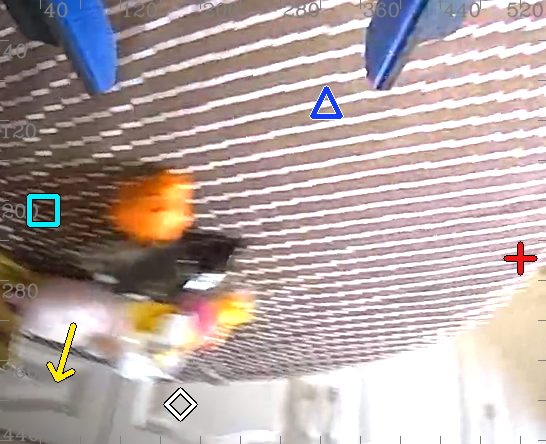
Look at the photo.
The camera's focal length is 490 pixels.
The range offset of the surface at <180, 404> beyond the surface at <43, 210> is 570 mm.
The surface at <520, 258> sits 287 mm from the camera.
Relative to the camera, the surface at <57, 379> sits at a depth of 810 mm.
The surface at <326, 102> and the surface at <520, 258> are 175 mm apart.
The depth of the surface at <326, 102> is 208 mm.
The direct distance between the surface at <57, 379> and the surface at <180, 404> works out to 234 mm.
